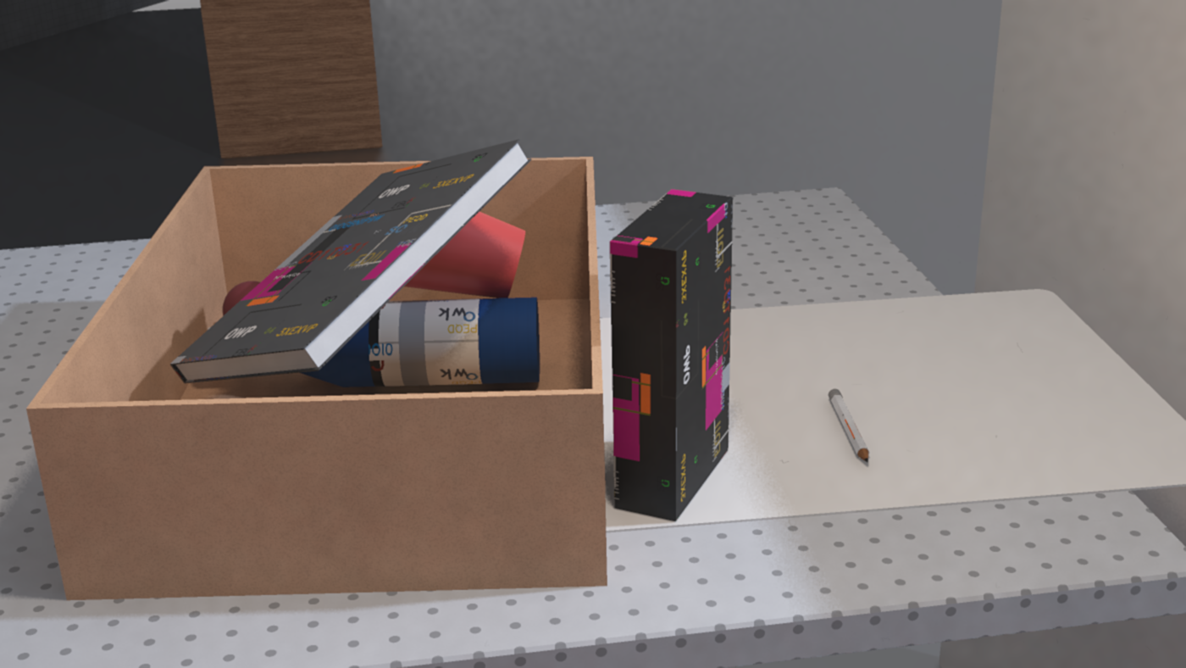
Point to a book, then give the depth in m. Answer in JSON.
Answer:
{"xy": [350, 268], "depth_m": 0.874}

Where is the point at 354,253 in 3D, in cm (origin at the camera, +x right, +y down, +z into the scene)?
(-14.8, -5.0, 89.5)

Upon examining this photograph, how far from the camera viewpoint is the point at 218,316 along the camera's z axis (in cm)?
112.3

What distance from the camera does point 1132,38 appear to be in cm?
113.2

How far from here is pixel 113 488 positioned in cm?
77.2

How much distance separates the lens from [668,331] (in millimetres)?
806

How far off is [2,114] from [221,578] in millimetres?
3476

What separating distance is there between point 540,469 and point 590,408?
0.149 feet

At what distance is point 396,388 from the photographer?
40.22 inches

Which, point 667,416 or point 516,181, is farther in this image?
point 516,181

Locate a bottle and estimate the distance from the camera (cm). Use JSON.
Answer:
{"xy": [441, 345], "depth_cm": 98.9}

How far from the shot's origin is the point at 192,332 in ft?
3.446

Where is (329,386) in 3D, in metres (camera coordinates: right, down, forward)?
(-0.187, 0.037, 1.028)

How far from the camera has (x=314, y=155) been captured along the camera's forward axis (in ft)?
11.503

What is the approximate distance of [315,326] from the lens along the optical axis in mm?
815

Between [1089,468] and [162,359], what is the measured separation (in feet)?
1.997

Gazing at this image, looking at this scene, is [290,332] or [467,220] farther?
[467,220]

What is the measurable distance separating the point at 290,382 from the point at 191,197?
0.513ft

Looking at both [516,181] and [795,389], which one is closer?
[795,389]
